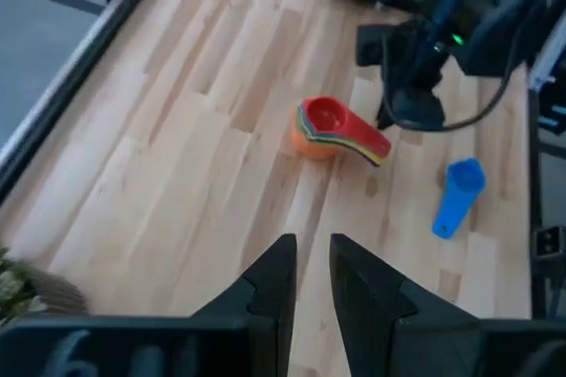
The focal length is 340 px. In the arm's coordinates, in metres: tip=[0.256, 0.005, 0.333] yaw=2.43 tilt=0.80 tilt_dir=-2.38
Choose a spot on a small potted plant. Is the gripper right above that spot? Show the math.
Small potted plant: pixel (1, 289)
Going straight down, the gripper lands at: (267, 327)
Offset right in the picture ≈ -0.208 m
Offset up in the picture ≈ 0.012 m
Picture right, in the arm's axes = (cos(yaw), sin(yaw)) = (cos(2.43), sin(2.43)) = (-0.757, 0.653)
Picture up, in the arm's axes = (-sin(yaw), cos(yaw)) = (-0.653, -0.757)
Move = offset right × picture right + offset up × picture up = -0.208 × (-0.757, 0.653) + 0.012 × (-0.653, -0.757) = (0.150, -0.145) m
New position = tip + move = (0.256, 0.005) + (0.150, -0.145) = (0.406, -0.140) m
Distance to move = √(0.150² + (-0.145)²) = 0.209 m
Lined up (within 0.02 m)? 0.209 ≥ 0.02, so no
